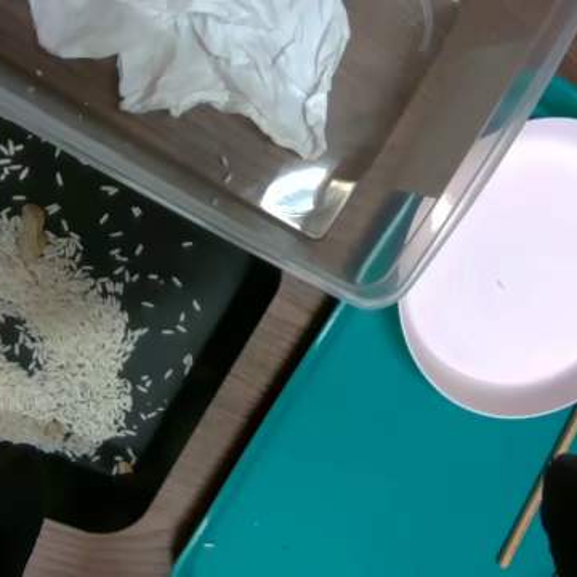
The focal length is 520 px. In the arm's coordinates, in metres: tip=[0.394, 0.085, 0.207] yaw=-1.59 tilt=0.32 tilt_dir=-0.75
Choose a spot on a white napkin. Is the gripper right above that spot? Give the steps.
White napkin: pixel (239, 55)
Going straight down, the gripper lands at: (214, 270)
Gap right in the picture ≈ 0.014 m
Gap up in the picture ≈ 0.112 m
Picture right, in the arm's axes = (cos(yaw), sin(yaw)) = (cos(-1.59), sin(-1.59)) = (-0.019, -1.000)
Picture up, in the arm's axes = (-sin(yaw), cos(yaw)) = (1.000, -0.019)
Move = gap right * picture right + gap up * picture up = 0.014 * (-0.019, -1.000) + 0.112 * (1.000, -0.019) = (0.112, -0.016) m
Goal = tip + move = (0.394, 0.085) + (0.112, -0.016) = (0.506, 0.069) m
Distance to move = sqrt(0.112^2 + (-0.016)^2) = 0.113 m
Lined up (within 0.02 m)? 0.113 >= 0.02, so no
